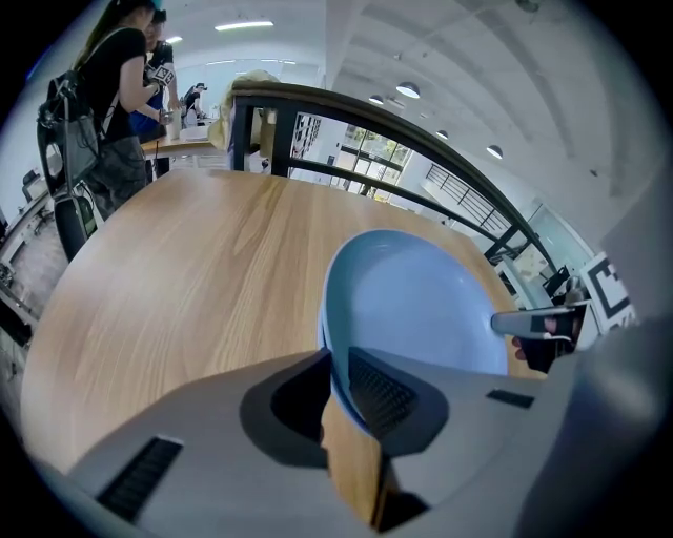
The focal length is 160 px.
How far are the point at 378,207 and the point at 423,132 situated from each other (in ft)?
1.047

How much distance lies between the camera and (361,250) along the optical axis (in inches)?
6.49

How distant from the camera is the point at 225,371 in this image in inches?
4.37

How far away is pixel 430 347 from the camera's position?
147mm

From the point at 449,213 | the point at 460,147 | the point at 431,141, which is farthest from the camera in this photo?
the point at 460,147

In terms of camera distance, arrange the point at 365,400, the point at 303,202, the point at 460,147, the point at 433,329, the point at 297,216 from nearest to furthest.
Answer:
the point at 365,400 → the point at 433,329 → the point at 297,216 → the point at 303,202 → the point at 460,147

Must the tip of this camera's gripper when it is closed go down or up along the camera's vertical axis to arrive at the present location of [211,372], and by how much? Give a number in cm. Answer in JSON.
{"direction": "down", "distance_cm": 3.9}

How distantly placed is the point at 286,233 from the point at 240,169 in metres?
0.439

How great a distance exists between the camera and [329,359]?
0.311 feet

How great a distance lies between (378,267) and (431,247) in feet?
0.319

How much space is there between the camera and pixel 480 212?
12.594ft

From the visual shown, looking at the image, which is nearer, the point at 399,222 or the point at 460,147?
the point at 399,222

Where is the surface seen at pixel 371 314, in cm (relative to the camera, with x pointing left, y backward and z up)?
(-3.4, -14.8, -4.3)

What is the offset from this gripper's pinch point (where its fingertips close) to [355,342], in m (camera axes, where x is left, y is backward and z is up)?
(-0.010, -0.023, -0.010)

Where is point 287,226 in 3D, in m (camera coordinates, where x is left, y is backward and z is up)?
(0.084, -0.261, 0.076)

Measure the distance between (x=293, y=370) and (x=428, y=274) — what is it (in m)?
0.195

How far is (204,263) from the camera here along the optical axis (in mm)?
170

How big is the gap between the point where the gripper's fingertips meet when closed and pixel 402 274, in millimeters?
111

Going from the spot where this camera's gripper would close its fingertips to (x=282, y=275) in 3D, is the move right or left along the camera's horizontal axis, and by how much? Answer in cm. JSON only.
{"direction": "left", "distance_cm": 7.6}

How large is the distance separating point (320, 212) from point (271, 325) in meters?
0.244

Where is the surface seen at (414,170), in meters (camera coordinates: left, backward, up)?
(-2.991, -5.079, 3.802)

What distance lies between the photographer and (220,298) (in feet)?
0.495

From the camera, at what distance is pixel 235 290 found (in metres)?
0.163

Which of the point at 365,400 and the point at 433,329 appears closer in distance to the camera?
the point at 365,400

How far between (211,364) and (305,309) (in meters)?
0.111

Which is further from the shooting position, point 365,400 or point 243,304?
point 243,304

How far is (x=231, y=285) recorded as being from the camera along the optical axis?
0.166 meters
